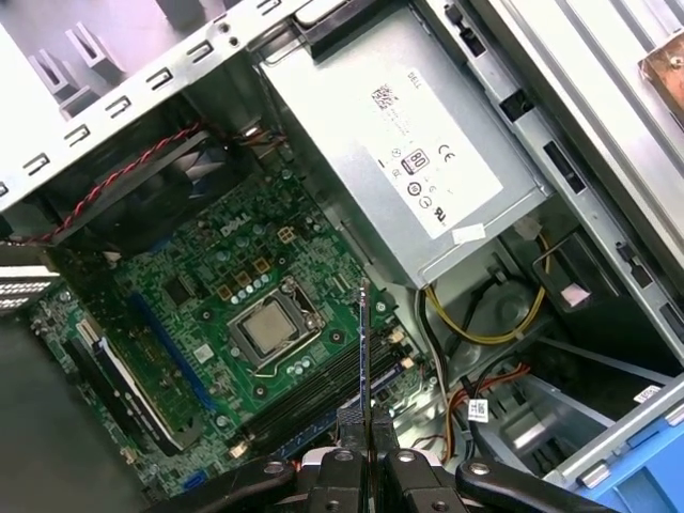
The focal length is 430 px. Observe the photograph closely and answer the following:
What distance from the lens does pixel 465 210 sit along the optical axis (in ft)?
0.663

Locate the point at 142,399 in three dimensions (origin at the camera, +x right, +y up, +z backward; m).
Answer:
(-0.126, -0.088, -0.269)

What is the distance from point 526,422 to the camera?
34.6 centimetres

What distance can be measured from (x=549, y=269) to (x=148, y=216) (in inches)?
8.80

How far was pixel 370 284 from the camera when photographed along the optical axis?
0.343 m

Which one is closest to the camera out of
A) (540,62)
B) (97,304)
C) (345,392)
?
(540,62)

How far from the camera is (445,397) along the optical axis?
0.325 meters

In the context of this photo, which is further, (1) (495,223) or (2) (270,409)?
(2) (270,409)

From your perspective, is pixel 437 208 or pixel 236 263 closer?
pixel 437 208

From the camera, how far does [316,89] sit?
204 millimetres

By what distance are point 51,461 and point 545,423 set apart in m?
0.362

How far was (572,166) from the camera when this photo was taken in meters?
0.194

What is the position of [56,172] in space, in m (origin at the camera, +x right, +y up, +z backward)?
(-0.126, 0.039, -0.186)

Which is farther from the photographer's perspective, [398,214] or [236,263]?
[236,263]

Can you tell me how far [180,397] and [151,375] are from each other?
2.8 cm

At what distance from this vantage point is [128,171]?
19.9 cm

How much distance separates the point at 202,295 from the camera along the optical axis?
0.338 meters

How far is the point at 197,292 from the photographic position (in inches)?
13.24

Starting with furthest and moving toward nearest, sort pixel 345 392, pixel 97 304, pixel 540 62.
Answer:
1. pixel 345 392
2. pixel 97 304
3. pixel 540 62

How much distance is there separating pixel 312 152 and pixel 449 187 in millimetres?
76

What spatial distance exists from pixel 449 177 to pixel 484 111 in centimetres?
3.6

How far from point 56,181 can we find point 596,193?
0.251m

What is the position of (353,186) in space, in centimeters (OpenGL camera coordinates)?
(0.6, 3.6, -20.3)
